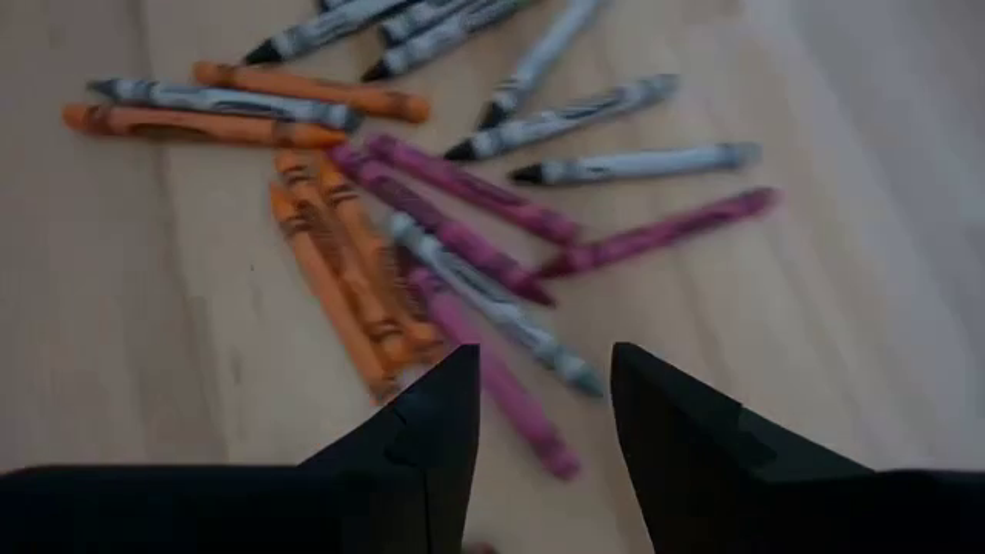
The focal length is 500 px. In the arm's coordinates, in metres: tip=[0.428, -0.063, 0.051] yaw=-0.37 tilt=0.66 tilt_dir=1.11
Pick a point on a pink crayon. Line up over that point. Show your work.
Pink crayon: pixel (587, 256)
Spot straight below the gripper: (519, 385)
Error right in the image ≈ 0.022 m
Error up in the image ≈ 0.042 m
Image right, in the arm's axes = (cos(yaw), sin(yaw)) = (cos(-0.37), sin(-0.37)) = (0.932, -0.362)
Image up, in the arm's axes = (-sin(yaw), cos(yaw)) = (0.362, 0.932)
Move = error right · image right + error up · image up = 0.022 · (0.932, -0.362) + 0.042 · (0.362, 0.932) = (0.036, 0.031) m
Target = tip + move = (0.428, -0.063) + (0.036, 0.031) = (0.464, -0.032) m
Length of the move = √(0.036² + 0.031²) = 0.048 m
Lined up to begin with (within 0.02 m)? 0.048 ≥ 0.02, so no
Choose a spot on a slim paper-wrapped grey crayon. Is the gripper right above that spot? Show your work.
Slim paper-wrapped grey crayon: pixel (131, 91)
Spot straight below the gripper: (519, 385)
Error right in the image ≈ -0.133 m
Error up in the image ≈ 0.097 m
Image right, in the arm's axes = (cos(yaw), sin(yaw)) = (cos(-0.37), sin(-0.37)) = (0.932, -0.362)
Image up, in the arm's axes = (-sin(yaw), cos(yaw)) = (0.362, 0.932)
Move = error right · image right + error up · image up = -0.133 · (0.932, -0.362) + 0.097 · (0.362, 0.932) = (-0.089, 0.139) m
Target = tip + move = (0.428, -0.063) + (-0.089, 0.139) = (0.339, 0.076) m
Length of the move = √((-0.089)² + 0.139²) = 0.165 m
Lined up (within 0.02 m)? 0.165 ≥ 0.02, so no
